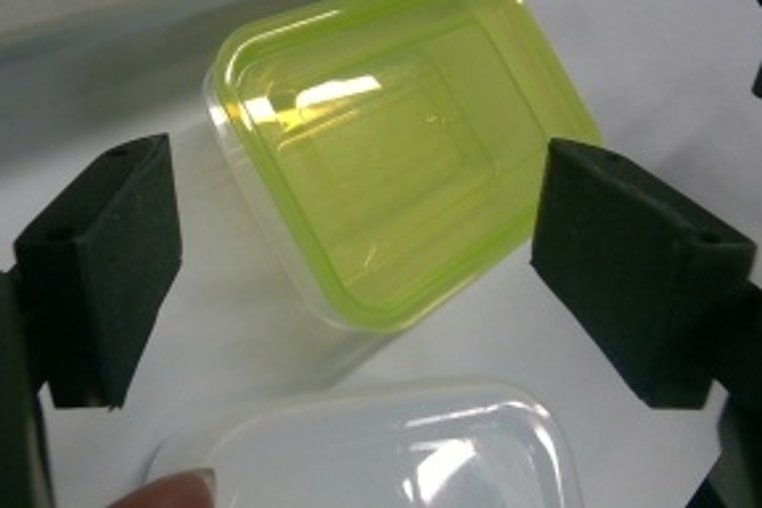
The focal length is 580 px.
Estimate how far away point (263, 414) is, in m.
0.14
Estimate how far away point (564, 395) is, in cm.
26.3
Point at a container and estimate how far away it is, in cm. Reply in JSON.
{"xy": [392, 96], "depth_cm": 26.8}
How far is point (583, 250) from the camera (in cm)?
9.6
